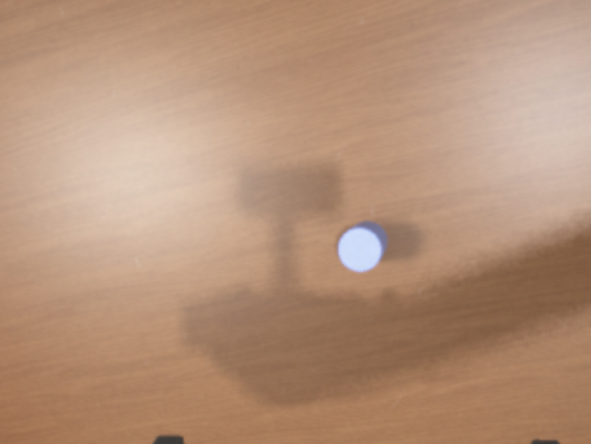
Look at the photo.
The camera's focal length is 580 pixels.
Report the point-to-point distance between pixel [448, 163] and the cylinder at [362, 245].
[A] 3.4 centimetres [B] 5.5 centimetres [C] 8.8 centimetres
[C]
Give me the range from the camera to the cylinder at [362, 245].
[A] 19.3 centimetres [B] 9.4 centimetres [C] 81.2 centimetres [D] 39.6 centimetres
[D]
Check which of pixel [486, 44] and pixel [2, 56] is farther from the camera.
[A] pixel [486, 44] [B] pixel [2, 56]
[B]
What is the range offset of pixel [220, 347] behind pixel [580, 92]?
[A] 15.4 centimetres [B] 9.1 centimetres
[B]
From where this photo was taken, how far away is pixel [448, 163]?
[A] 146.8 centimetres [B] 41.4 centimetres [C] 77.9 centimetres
[B]
